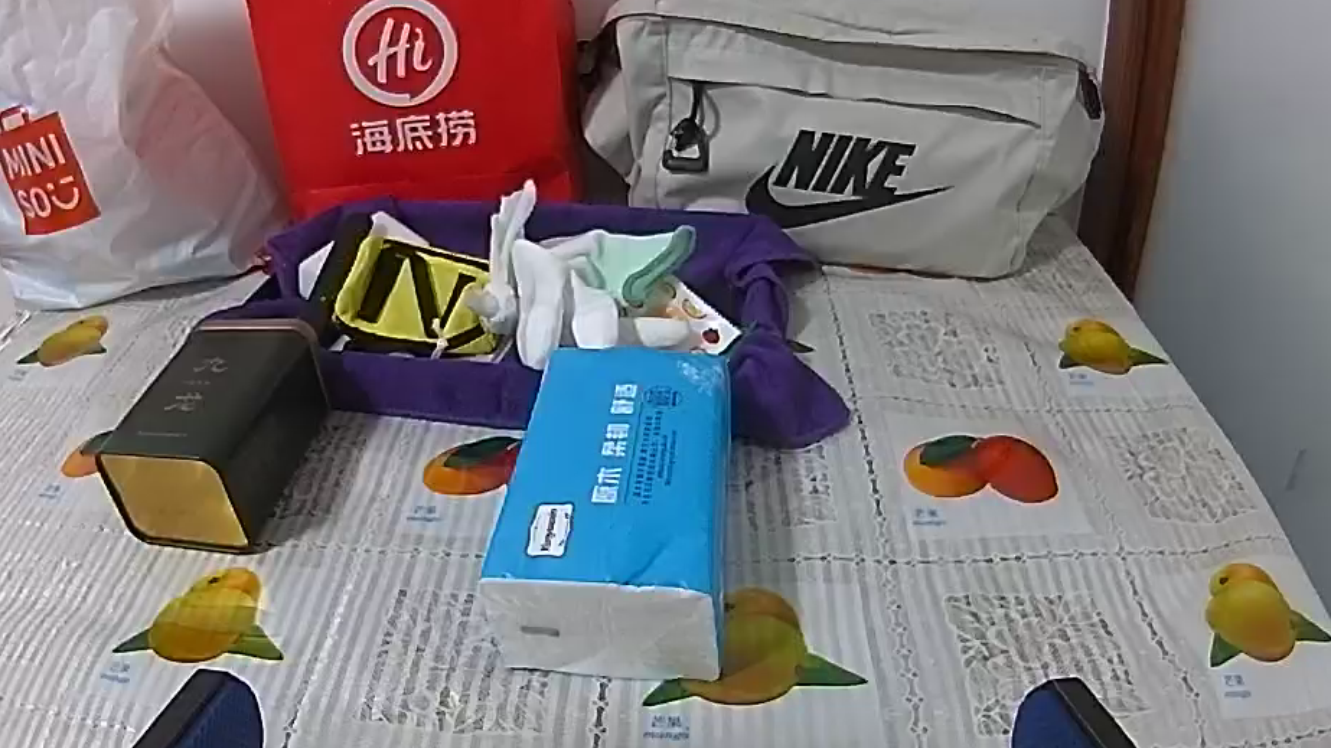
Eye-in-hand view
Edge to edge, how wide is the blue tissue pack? Close to 8.7 cm.
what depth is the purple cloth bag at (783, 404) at About 45.3 cm.
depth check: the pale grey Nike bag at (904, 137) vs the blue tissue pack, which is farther Looks like the pale grey Nike bag.
